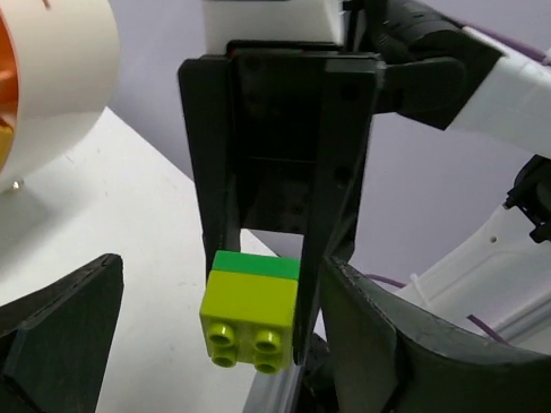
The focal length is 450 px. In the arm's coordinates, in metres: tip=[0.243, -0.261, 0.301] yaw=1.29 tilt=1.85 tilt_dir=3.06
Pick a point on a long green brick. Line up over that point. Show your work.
Long green brick: at (234, 261)
Spot straight below the gripper: below the image
Offset right in the image ≈ 0.009 m
Offset up in the image ≈ 0.014 m
Image right, in the arm's axes = (cos(yaw), sin(yaw)) = (cos(1.29), sin(1.29)) = (0.277, 0.961)
Image up, in the arm's axes = (-sin(yaw), cos(yaw)) = (-0.961, 0.277)
Move = offset right · image right + offset up · image up = 0.009 · (0.277, 0.961) + 0.014 · (-0.961, 0.277) = (-0.011, 0.013) m
Goal = tip + move = (0.243, -0.261) + (-0.011, 0.013) = (0.232, -0.248) m
Distance to move = √((-0.011)² + 0.013²) = 0.017 m
Already lined up (within 0.02 m)? 0.017 < 0.02, so yes
